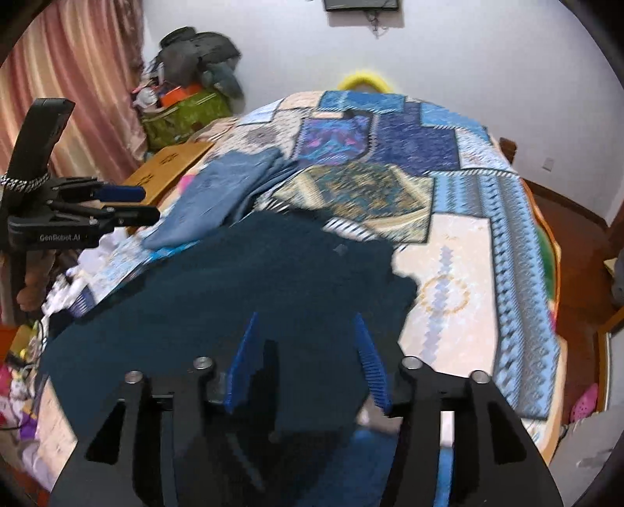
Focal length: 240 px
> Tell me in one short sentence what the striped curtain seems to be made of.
The curtain seems to be made of fabric.
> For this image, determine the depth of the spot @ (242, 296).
18.6 cm.
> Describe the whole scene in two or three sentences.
A bed with a patchwork-style cover stands in a room with pale walls, and several garments are laid on it. Black gripper jaws with blue ridged pads reach in from the bottom, and another black gripper device is held up at the left. Striped curtains hang at the upper left beside a pile of bags and other items.
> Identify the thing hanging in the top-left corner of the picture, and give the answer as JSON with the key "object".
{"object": "striped curtain"}
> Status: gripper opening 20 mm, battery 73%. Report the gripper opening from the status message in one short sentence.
The gripper opening is 20 mm.
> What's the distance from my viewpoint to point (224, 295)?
18.6 cm.
